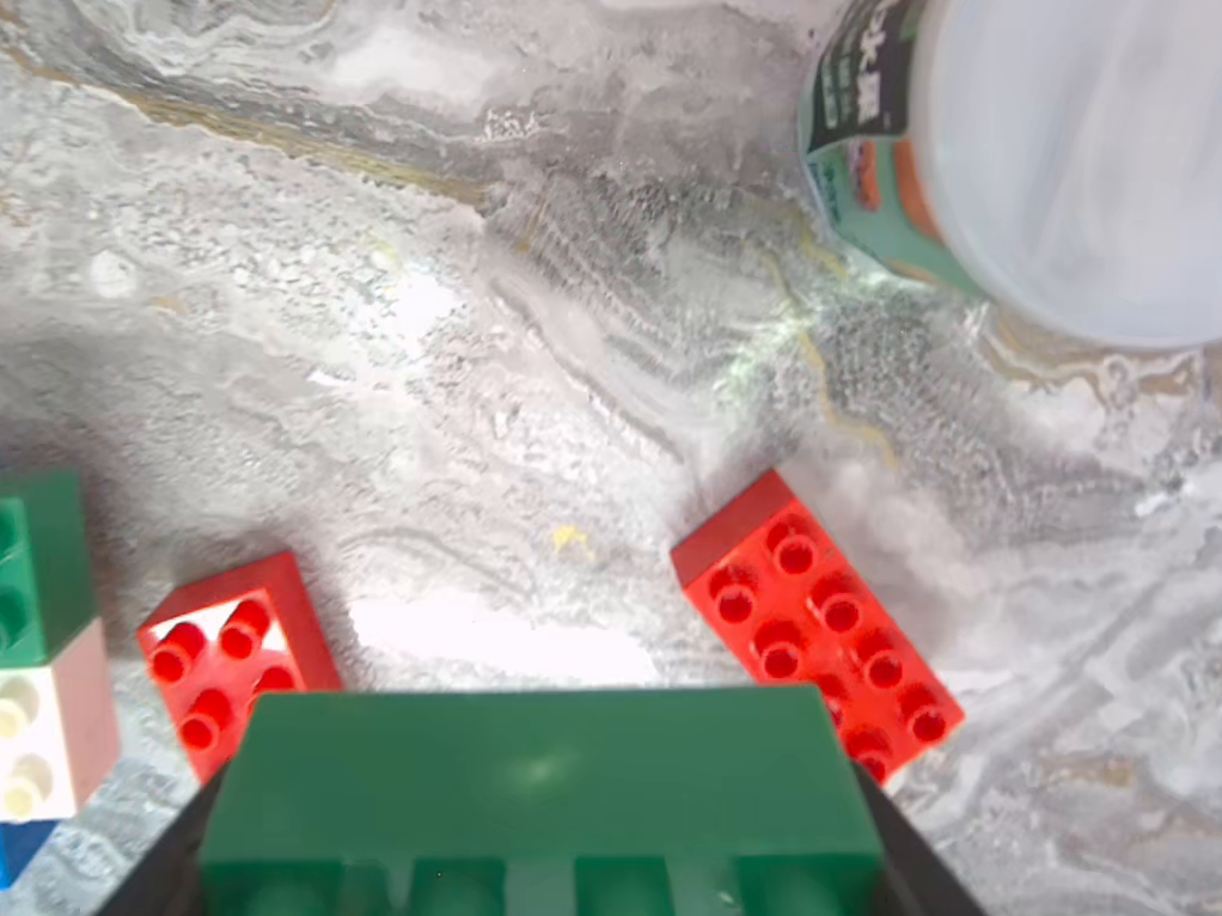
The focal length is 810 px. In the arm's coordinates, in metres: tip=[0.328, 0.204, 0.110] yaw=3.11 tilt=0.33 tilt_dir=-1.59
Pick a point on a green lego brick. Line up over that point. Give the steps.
Green lego brick: pixel (549, 878)
Where the gripper would land: (536, 807)
Offset right in the picture ≈ 0.002 m
Offset up in the picture ≈ 0.010 m (measured parallel to the ground, though from here the point appears below the landing spot)
Picture right, in the arm's axes = (cos(yaw), sin(yaw)) = (cos(3.11), sin(3.11)) = (-1.000, 0.032)
Picture up, in the arm's axes = (-sin(yaw), cos(yaw)) = (-0.032, -1.000)
Move = offset right × picture right + offset up × picture up = 0.002 × (-1.000, 0.032) + 0.010 × (-0.032, -1.000) = (-0.002, -0.010) m
Target = tip + move = (0.328, 0.204) + (-0.002, -0.010) = (0.326, 0.194) m
Length of the move = √((-0.002)² + (-0.010)²) = 0.010 m
Lined up before the move (within 0.02 m)? 0.010 < 0.02, so yes
